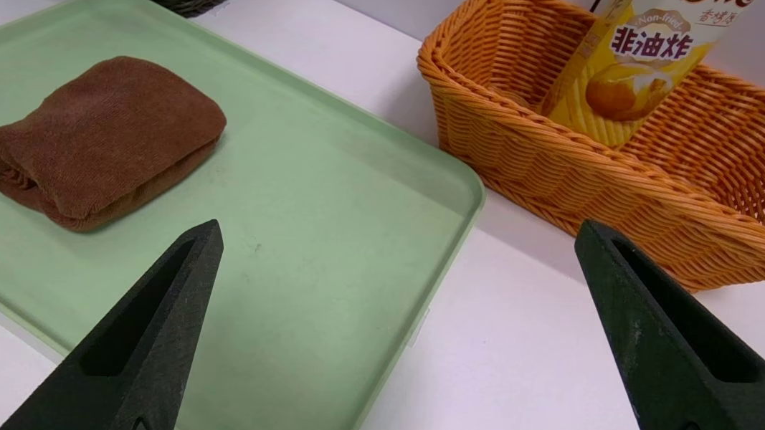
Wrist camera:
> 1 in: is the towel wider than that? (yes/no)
Yes
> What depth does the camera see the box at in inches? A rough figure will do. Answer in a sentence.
In this image, the depth of the box is roughly 11 in.
